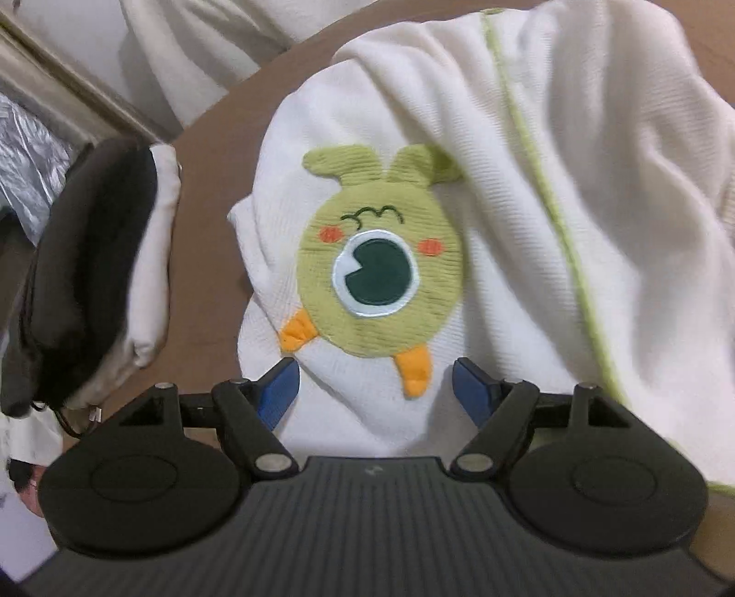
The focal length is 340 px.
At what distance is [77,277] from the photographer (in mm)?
266

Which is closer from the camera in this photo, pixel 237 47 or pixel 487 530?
pixel 487 530

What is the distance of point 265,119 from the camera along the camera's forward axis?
1.366 ft

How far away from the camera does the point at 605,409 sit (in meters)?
0.075

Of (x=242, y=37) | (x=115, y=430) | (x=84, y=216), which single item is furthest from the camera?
(x=242, y=37)

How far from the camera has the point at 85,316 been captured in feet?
0.868

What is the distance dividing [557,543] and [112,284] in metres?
0.419

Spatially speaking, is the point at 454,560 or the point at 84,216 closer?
the point at 454,560

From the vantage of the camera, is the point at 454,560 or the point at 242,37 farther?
the point at 242,37

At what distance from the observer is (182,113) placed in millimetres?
819

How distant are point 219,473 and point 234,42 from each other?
981 mm

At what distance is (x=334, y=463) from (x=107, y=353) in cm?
37.4

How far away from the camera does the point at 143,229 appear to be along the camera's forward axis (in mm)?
384

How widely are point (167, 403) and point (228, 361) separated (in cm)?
20.5

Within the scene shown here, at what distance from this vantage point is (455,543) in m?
0.043

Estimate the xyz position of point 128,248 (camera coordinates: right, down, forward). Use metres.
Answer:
(-0.296, -0.062, 0.351)

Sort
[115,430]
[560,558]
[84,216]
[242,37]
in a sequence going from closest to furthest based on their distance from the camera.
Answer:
1. [560,558]
2. [115,430]
3. [84,216]
4. [242,37]

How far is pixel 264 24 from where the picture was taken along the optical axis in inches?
24.87

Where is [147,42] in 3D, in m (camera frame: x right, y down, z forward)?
(-0.612, -0.704, 0.604)

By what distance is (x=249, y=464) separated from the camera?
0.205ft

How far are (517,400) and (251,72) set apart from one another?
986mm

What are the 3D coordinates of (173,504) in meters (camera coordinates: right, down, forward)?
(-0.035, 0.036, 0.046)

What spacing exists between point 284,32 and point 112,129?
2.420 feet
